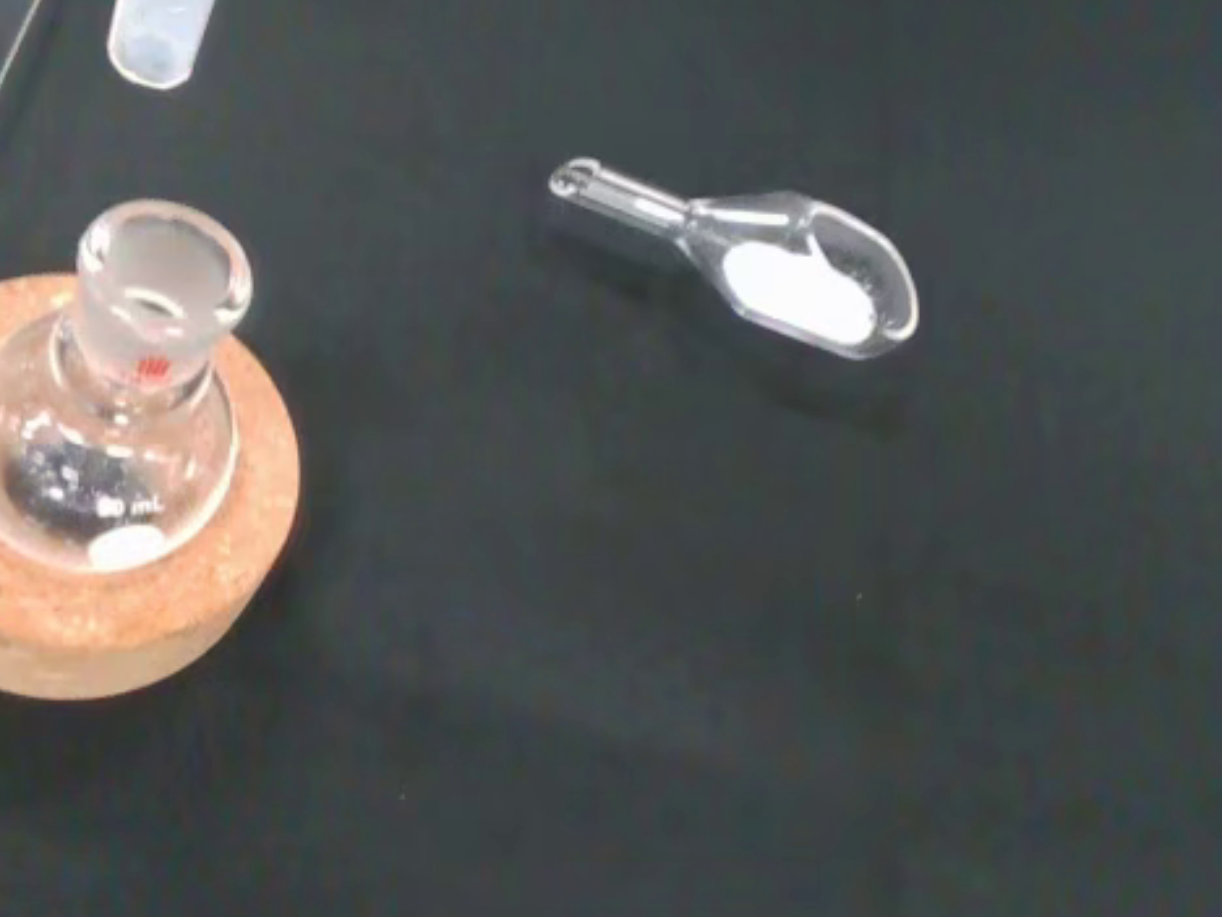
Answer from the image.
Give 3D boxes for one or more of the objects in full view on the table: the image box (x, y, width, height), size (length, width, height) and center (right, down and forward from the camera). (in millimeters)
1. glass weighing funnel: [548, 159, 371, 202], [104, 30, 24], [35, -57, 419] mm

